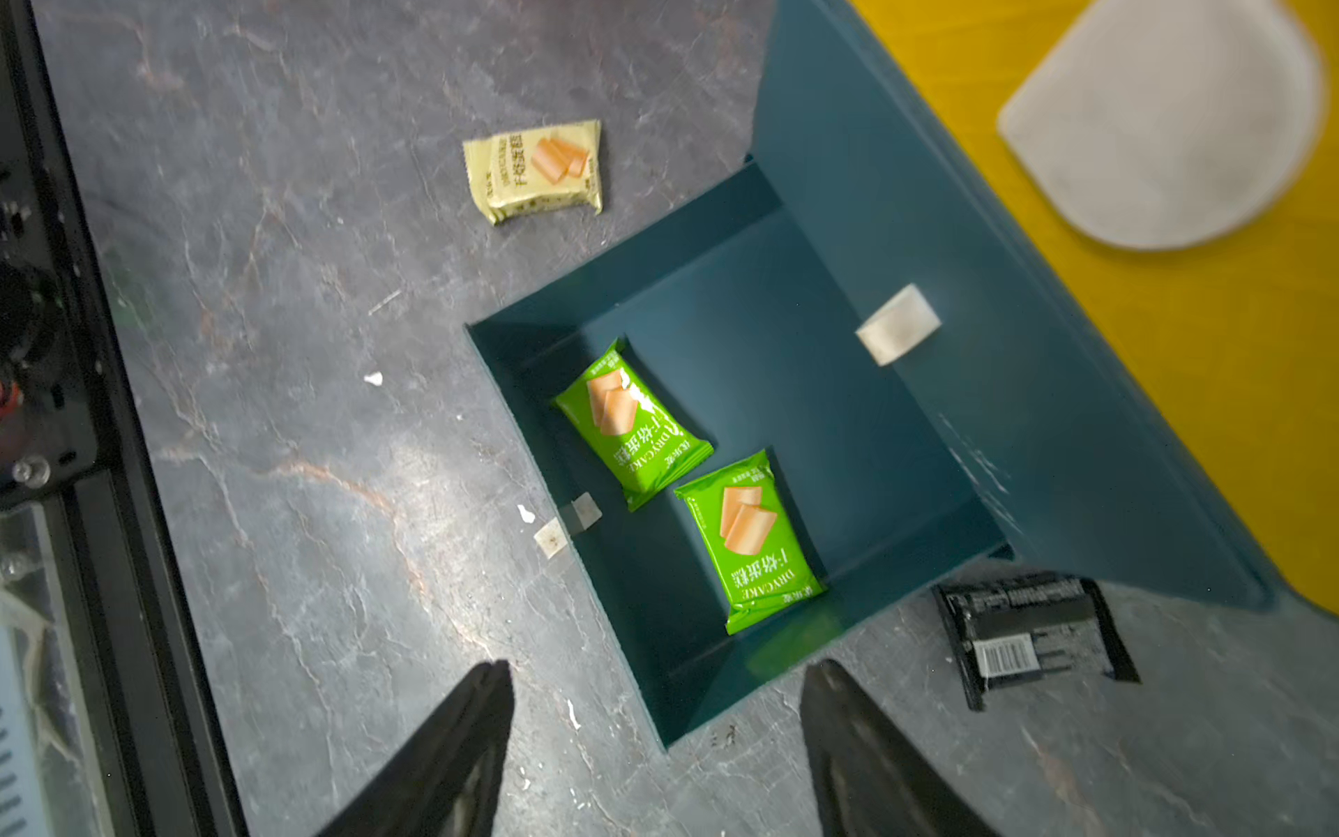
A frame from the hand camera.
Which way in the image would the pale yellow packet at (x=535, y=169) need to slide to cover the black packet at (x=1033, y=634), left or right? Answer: Right.
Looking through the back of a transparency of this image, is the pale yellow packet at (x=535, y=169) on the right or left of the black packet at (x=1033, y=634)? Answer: Right.
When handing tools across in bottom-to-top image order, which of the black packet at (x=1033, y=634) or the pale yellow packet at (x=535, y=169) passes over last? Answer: The pale yellow packet.
